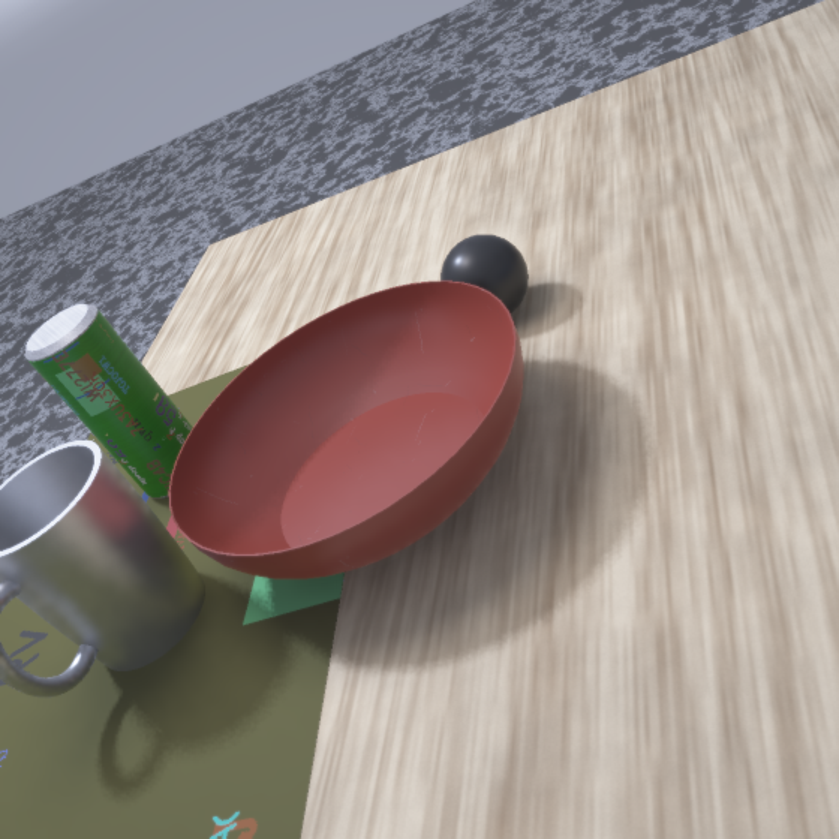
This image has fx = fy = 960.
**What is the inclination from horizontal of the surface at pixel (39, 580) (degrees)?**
89 degrees

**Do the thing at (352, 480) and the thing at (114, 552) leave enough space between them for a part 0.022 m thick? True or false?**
False

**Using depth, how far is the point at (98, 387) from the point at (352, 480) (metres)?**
0.174 m

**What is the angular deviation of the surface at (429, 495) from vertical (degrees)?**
9 degrees

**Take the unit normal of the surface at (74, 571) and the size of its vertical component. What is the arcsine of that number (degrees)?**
2 degrees

